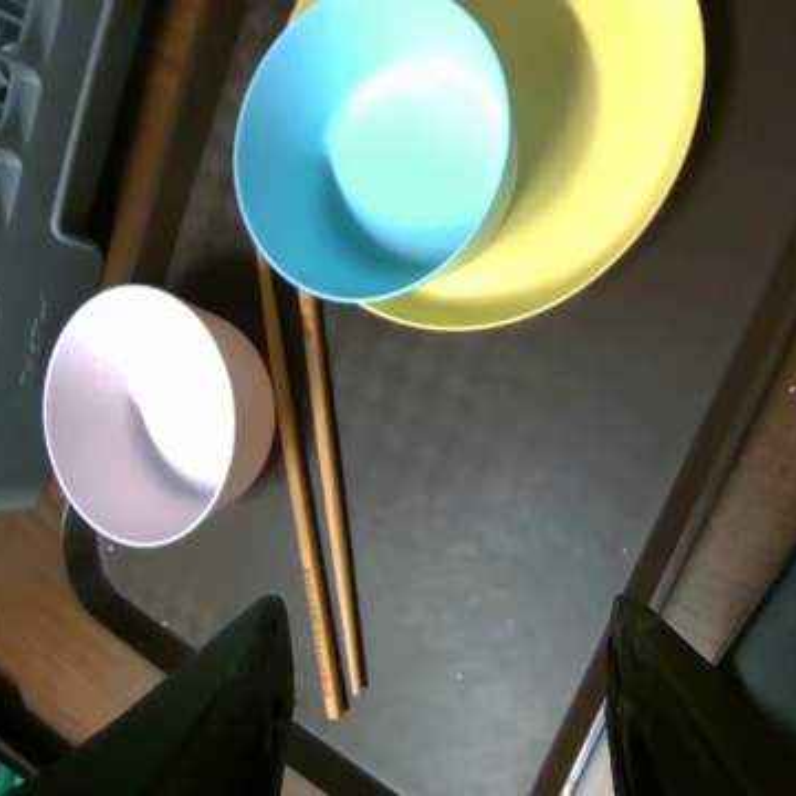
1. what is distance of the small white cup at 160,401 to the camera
37.3 centimeters.
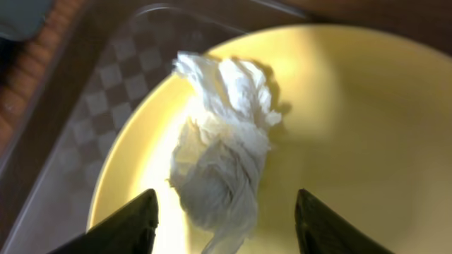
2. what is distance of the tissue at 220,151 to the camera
9.2 centimeters.
